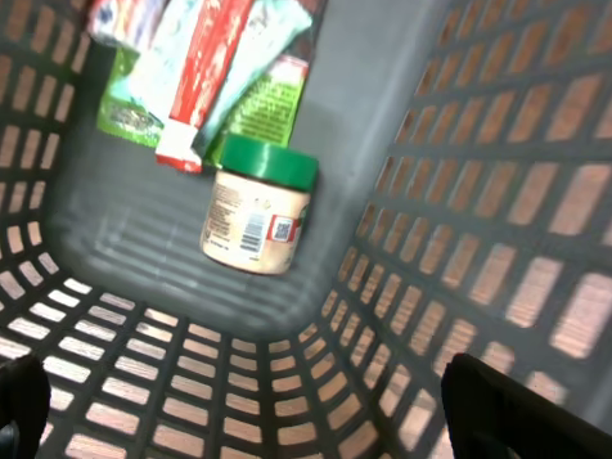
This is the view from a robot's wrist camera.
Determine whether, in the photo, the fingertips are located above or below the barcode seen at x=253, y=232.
Below.

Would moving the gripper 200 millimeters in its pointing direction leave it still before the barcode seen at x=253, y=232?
No.

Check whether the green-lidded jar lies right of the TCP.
Yes.

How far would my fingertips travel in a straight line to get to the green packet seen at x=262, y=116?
243 millimeters.

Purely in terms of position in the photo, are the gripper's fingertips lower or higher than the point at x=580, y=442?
Higher.

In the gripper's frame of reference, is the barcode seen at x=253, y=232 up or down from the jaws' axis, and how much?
Down: 46 millimeters.

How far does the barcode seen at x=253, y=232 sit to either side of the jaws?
Right: 4 millimeters.

